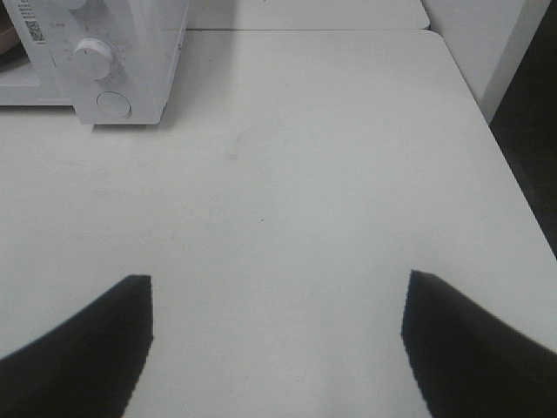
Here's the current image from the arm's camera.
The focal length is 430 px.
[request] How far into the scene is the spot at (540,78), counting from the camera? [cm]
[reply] About 181.5 cm.
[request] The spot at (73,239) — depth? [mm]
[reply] About 429 mm.
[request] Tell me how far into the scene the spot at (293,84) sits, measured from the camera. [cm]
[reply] About 59.6 cm.
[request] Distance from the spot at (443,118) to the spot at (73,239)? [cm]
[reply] About 45.1 cm.
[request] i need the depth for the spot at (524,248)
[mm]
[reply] About 427 mm.
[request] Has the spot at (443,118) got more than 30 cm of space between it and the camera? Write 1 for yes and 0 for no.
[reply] 1
